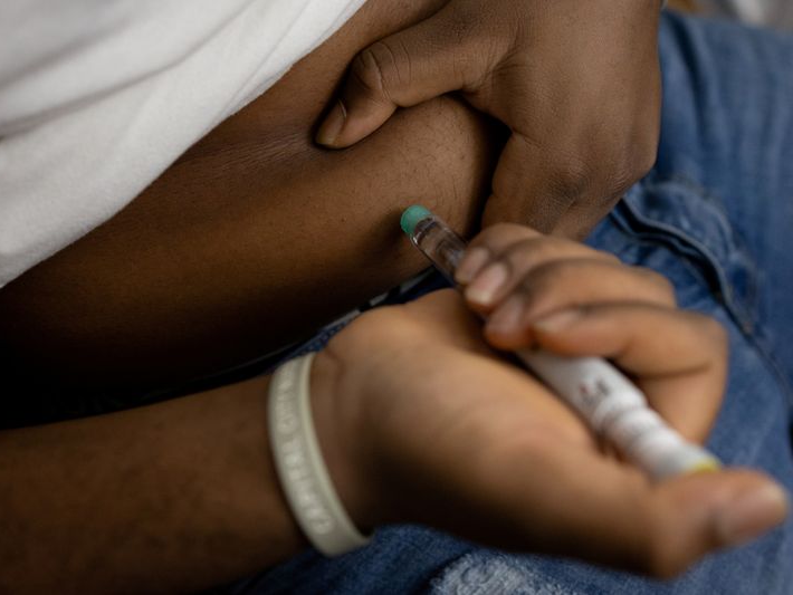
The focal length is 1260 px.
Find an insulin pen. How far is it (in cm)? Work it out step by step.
Position in the image: (581, 377)
Endpoints: (402, 214), (693, 471)
Span in pixels = sqrt((693 - 402)^2 + (471 - 214)^2) = 388 px
Real span: about 12.6 cm
Depth = focal length * real span / span in pixels = 1260 * 12.6 / 388 = 40.9 cm
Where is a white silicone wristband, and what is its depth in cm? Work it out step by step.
Position in the image: (306, 463)
Endpoints: (279, 367), (333, 555)
Span in pixels = sqrt((333 - 279)^2 + (555 - 367)^2) = 196 px
Real span: about 6.8 cm
Depth = focal length * real span / span in pixels = 1260 * 6.8 / 196 = 43.7 cm
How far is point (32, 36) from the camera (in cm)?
44.4
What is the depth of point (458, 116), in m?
0.570
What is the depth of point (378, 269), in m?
0.578
